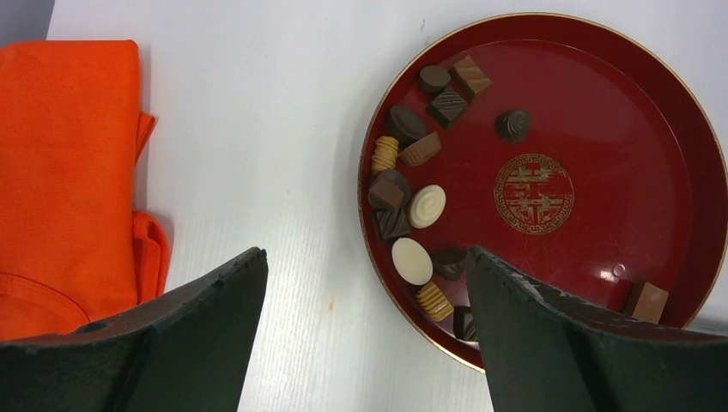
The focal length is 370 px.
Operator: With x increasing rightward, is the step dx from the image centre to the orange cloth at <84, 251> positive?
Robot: no
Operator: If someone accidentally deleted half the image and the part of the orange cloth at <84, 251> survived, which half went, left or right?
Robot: right
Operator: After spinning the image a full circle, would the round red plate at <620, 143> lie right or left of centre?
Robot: right
